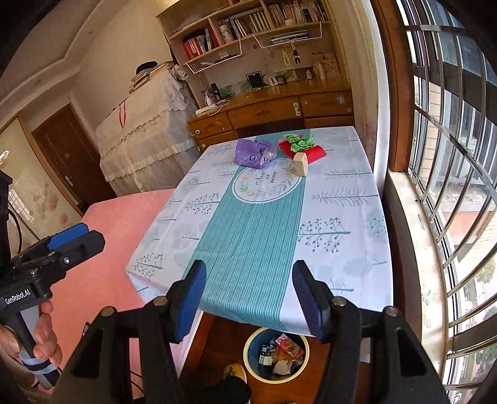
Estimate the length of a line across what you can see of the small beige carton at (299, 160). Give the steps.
Actual span ≈ 6.4 cm
Edges: (298, 151), (303, 176)
Span in pixels = sqrt((303 - 298)^2 + (176 - 151)^2) = 25 px
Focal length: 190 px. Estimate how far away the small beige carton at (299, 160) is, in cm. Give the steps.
Distance = focal length * actual span / span in pixels = 190 * 6.4 / 25 = 48.6 cm
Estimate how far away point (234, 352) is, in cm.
76.0
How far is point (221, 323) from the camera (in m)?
0.89
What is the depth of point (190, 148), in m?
1.43
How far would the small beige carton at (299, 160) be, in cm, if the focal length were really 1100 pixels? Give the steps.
Distance = focal length * actual span / span in pixels = 1100 * 6.4 / 25 = 281.6 cm
